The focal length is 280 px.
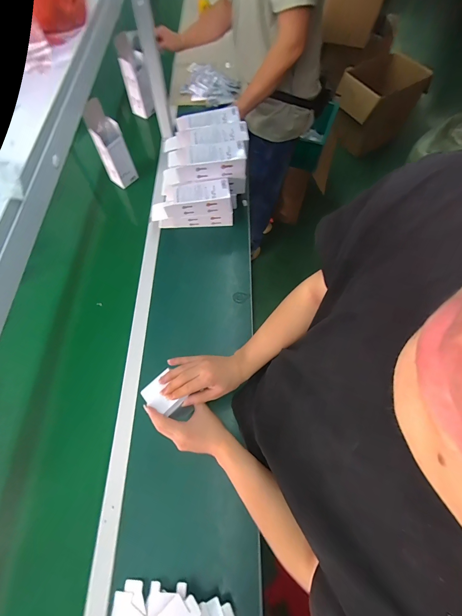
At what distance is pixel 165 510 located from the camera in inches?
23.89

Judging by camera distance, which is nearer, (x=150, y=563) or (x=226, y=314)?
(x=150, y=563)

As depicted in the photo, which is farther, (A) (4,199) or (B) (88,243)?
(B) (88,243)

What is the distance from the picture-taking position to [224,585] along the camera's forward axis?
0.556 metres

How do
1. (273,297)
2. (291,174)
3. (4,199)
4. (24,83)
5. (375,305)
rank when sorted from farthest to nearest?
(273,297) > (291,174) > (24,83) > (4,199) > (375,305)

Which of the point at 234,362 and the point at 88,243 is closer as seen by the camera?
the point at 234,362

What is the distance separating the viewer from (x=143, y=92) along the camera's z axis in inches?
41.93

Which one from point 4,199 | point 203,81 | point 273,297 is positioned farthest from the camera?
point 273,297

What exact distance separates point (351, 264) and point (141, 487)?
25.40 inches

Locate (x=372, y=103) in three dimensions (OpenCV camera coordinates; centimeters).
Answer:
(87.2, -125.8, 170.7)

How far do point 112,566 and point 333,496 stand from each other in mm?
546

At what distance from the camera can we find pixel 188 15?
1260 millimetres

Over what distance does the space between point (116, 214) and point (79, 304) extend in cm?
48.1

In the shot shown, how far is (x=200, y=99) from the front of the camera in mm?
1130

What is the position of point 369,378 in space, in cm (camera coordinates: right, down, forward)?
(12.8, 6.5, 25.4)

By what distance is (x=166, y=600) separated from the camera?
1.703 ft

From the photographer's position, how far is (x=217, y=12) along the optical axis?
93.0cm

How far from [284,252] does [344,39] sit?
5.339 ft

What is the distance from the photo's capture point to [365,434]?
0.249 m

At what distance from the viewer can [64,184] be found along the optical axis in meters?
1.120

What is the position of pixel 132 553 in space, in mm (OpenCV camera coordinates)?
(-200, 497, 561)

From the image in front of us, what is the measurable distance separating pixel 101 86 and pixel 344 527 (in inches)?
54.37

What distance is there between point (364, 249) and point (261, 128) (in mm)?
985
